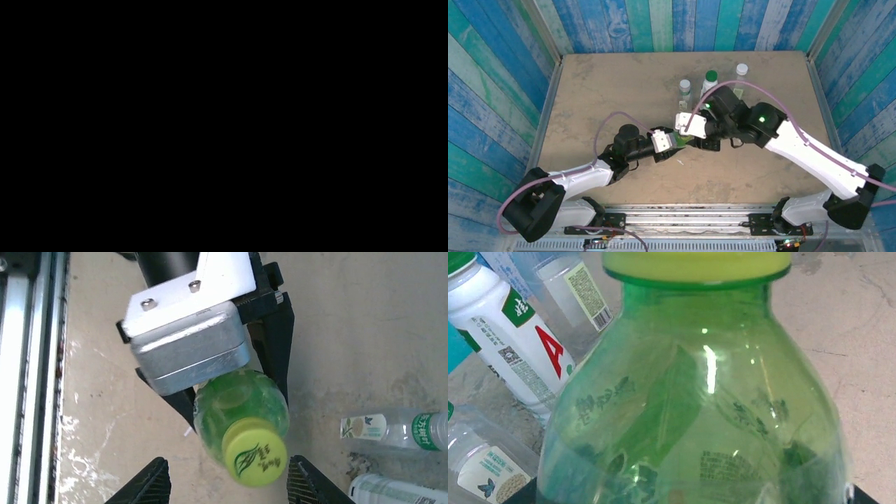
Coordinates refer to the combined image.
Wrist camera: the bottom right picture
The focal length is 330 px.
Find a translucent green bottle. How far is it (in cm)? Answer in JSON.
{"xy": [693, 420], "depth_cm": 5.1}
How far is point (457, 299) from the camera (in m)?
0.237
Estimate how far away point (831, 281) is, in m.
0.386
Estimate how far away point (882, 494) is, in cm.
20.8
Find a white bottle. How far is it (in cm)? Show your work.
Location: (500, 336)
Edge pixels: (470, 345), (522, 298)
Span in pixels = sqrt((522 - 470)^2 + (345 - 298)^2) = 70 px
Real span: about 5.3 cm
Depth = focal length * real span / span in pixels = 330 * 5.3 / 70 = 25.0 cm
